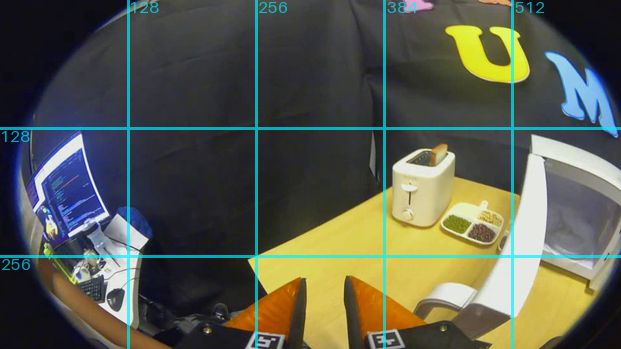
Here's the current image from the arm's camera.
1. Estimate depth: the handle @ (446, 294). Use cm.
approx. 8.9 centimetres
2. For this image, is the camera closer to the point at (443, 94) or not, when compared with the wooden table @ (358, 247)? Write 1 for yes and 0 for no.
0
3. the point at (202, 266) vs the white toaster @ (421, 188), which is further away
the point at (202, 266)
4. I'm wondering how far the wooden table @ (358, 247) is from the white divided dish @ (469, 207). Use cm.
approx. 35.2 centimetres
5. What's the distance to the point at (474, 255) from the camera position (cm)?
approx. 31.2 centimetres
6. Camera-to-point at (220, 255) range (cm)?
approx. 79.9 centimetres
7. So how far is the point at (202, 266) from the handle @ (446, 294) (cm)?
approx. 97.2 centimetres
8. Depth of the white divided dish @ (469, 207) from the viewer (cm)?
approx. 46.3 centimetres
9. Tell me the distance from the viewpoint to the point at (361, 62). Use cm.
approx. 88.5 centimetres
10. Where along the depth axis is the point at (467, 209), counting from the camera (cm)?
approx. 45.6 centimetres
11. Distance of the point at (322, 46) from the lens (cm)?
approx. 78.1 centimetres
